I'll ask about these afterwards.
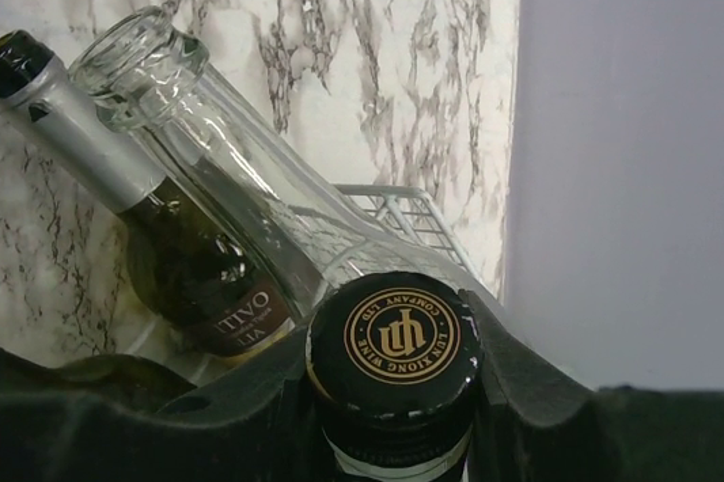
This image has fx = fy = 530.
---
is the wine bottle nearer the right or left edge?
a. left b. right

a

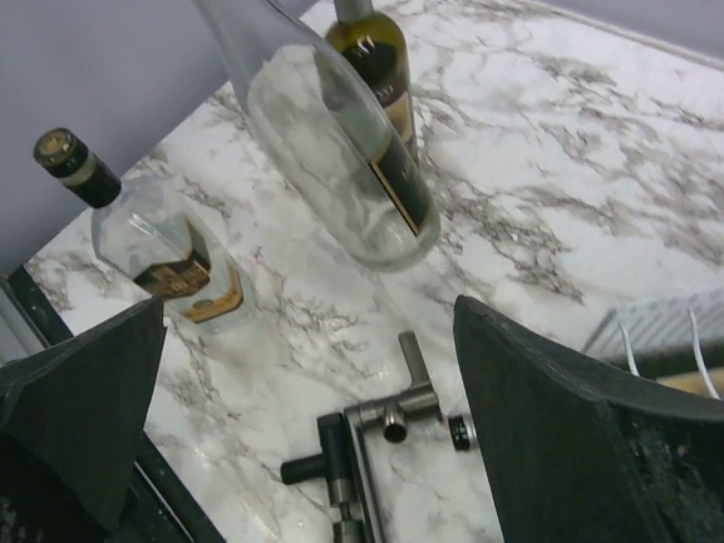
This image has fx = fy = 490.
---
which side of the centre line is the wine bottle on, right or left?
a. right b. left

b

